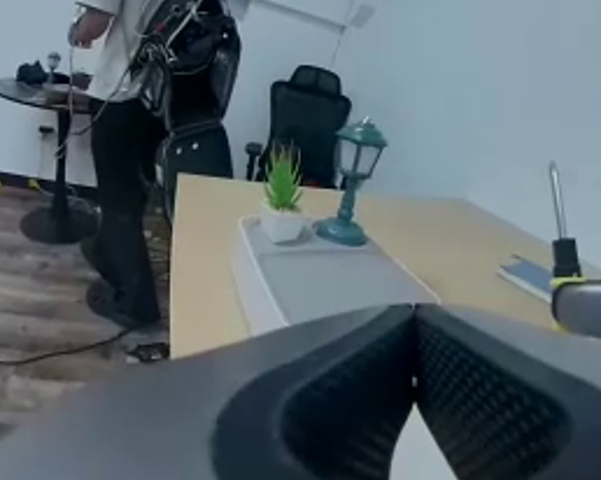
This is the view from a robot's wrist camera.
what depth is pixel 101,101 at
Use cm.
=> 108.1 cm.
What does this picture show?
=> It shows a gripper's view of a light wood desk holding a green potted plant and a teal lamp, with an office chair and a person standing in the room behind it.
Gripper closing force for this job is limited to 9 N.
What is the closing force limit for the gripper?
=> 9 N
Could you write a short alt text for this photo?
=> A robot gripper faces a desk with a small potted plant and a teal lantern-style lamp on a pale box.
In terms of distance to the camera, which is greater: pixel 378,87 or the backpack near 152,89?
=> Pixel 378,87.
